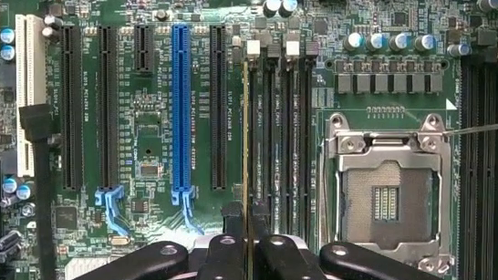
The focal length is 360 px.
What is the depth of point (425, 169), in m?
0.203
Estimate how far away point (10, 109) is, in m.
0.203
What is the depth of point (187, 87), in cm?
19.6
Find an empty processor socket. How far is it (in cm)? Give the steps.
Location: (383, 196)
Endpoints: (331, 191), (450, 186)
Span in the image = √((450 − 331)² + (191 − 186)²) = 119 px
Actual span ≈ 7.0 cm
Distance = focal length × actual span / span in the image = 360 × 7.0 / 119 = 21.2 cm
